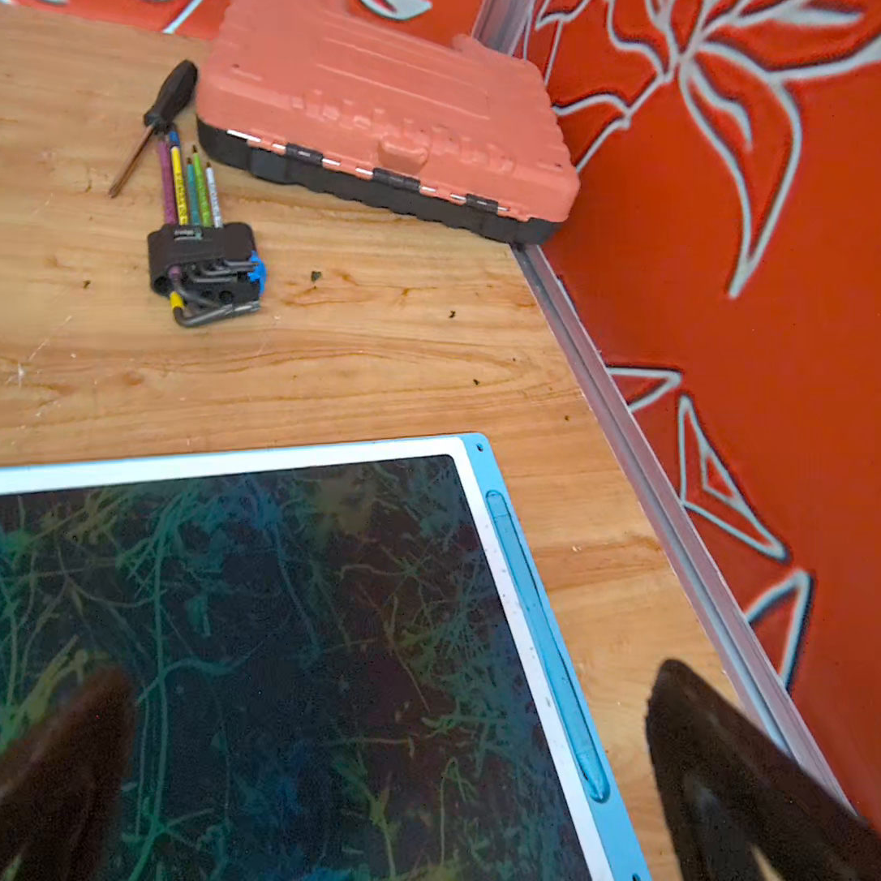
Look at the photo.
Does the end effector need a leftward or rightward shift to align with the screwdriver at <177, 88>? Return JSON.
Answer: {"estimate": "left"}
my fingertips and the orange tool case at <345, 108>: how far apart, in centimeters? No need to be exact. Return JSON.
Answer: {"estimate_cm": 34}
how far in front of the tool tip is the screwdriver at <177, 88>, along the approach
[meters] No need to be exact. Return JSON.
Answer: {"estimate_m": 0.37}
